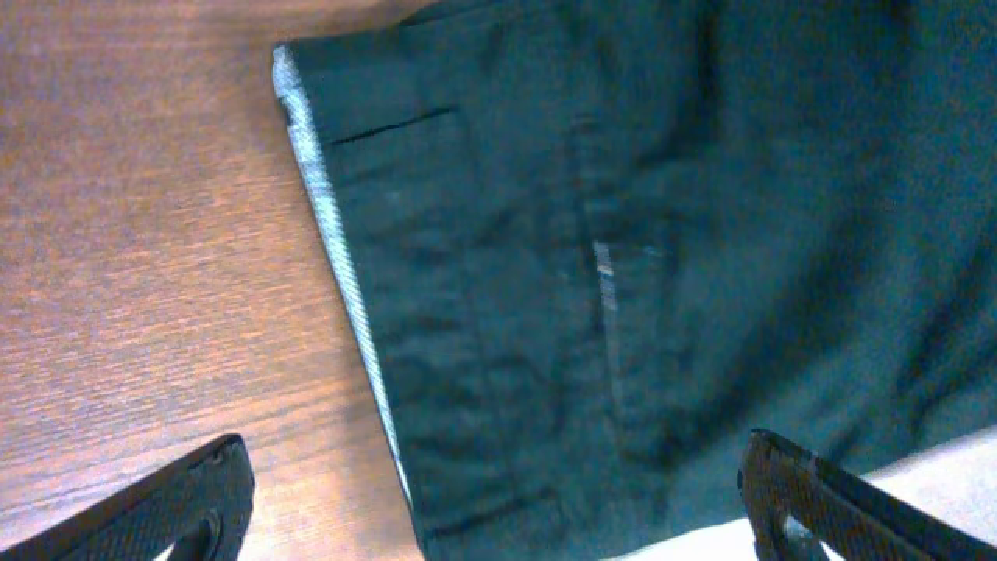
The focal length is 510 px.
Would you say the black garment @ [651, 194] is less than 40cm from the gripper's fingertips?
Yes

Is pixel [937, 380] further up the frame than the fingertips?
Yes

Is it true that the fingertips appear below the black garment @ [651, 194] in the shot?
Yes

